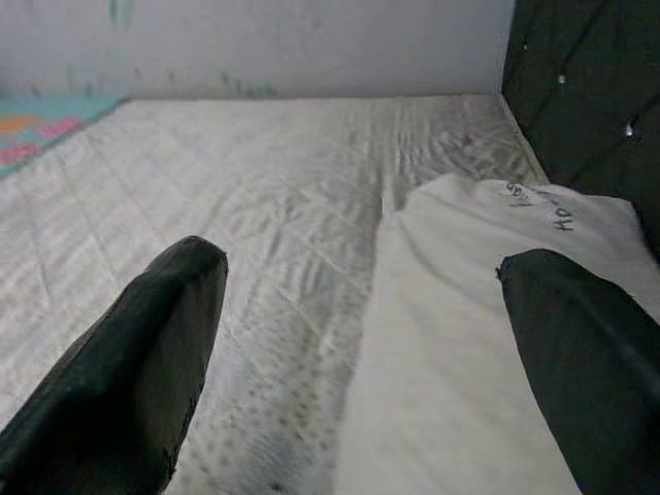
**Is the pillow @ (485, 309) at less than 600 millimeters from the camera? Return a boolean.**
true

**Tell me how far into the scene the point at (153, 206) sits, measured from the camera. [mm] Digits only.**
863

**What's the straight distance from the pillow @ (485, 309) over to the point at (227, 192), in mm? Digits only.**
653

